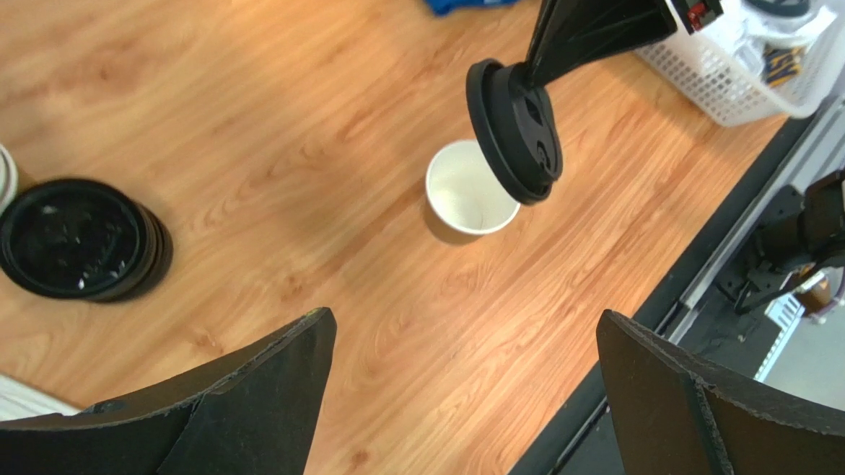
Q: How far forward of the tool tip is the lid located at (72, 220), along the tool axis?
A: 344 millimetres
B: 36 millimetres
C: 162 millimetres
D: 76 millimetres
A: C: 162 millimetres
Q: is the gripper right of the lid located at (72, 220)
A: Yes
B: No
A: A: Yes
